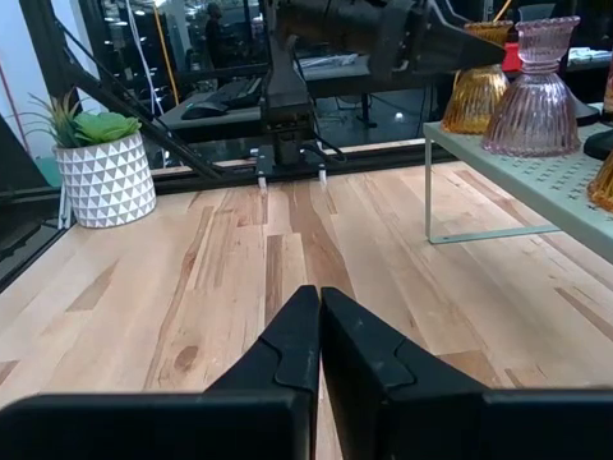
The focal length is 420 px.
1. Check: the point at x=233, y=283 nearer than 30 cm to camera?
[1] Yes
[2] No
2
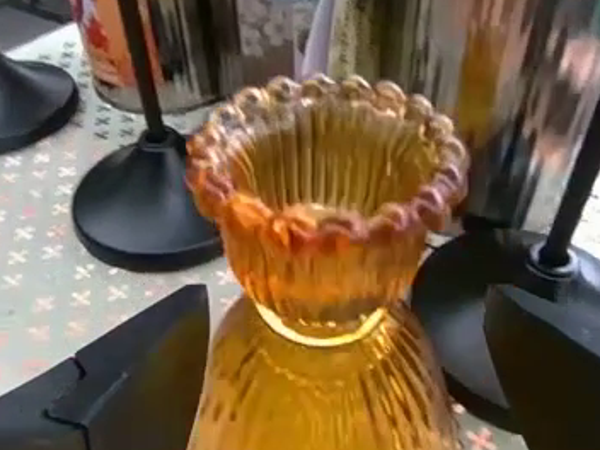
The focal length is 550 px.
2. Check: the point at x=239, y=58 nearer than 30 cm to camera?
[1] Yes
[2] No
1
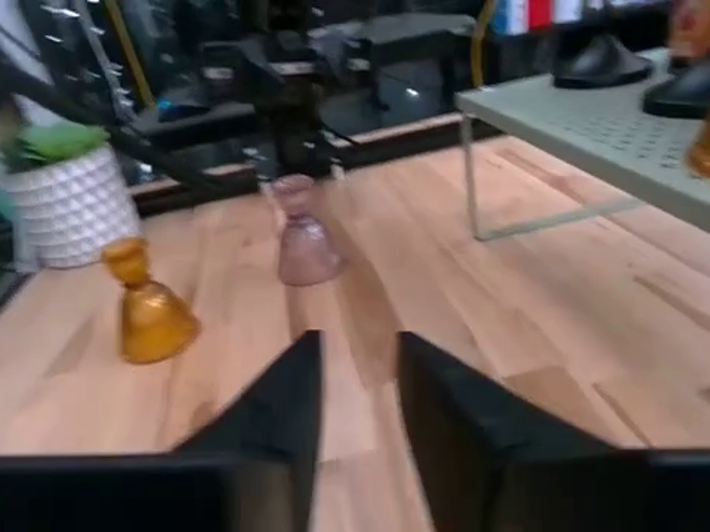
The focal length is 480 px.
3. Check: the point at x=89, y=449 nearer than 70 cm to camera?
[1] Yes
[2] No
1
